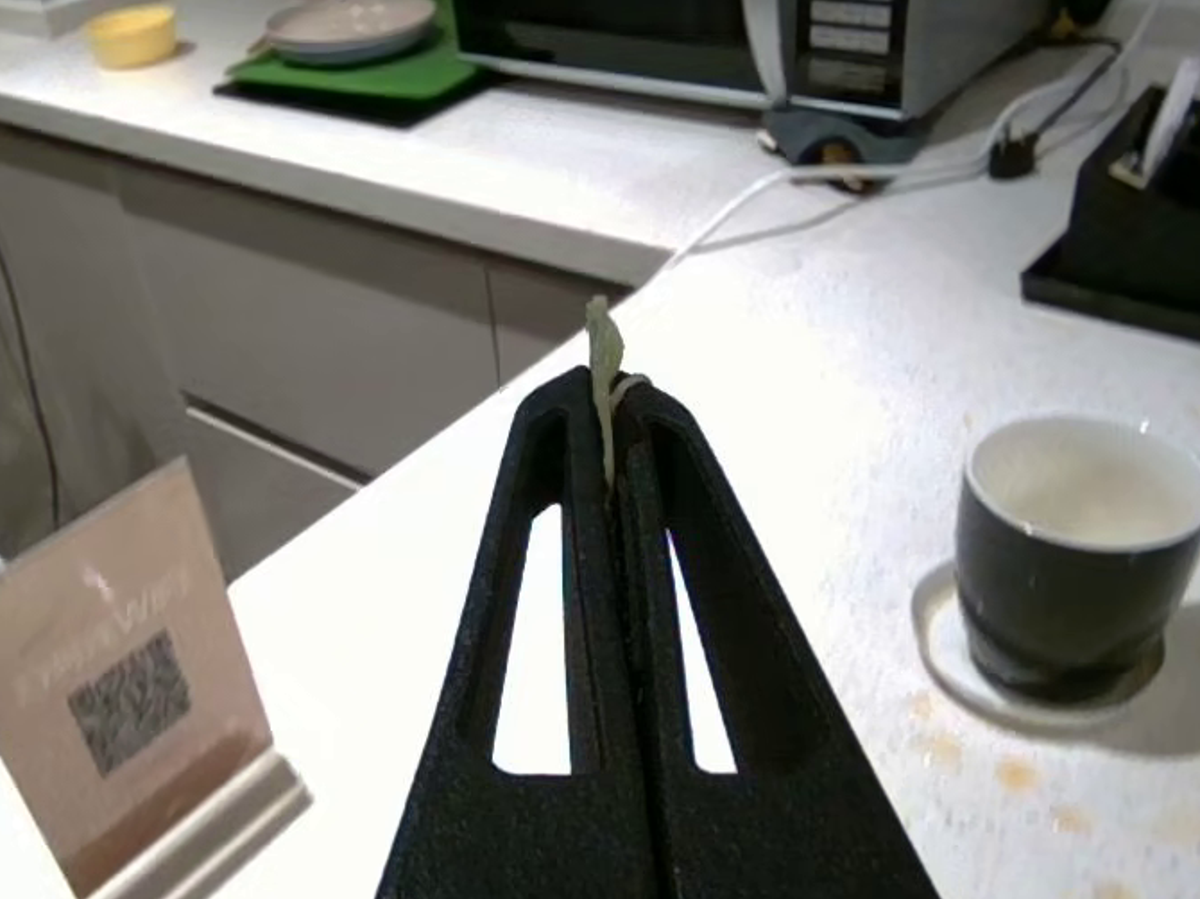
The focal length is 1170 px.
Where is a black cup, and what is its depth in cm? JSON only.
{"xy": [1093, 500], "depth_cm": 47.0}
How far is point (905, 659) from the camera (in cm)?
51.2
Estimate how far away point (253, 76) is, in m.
1.235
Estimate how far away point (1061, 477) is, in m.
0.474
